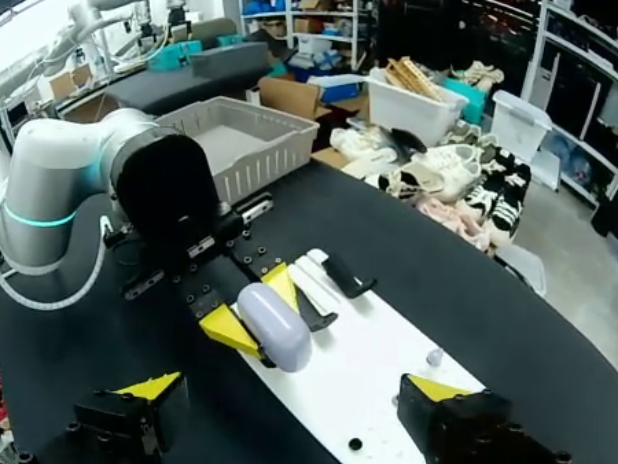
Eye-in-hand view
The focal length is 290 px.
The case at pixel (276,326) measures 0.026 m across.
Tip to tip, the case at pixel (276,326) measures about 0.053 m.
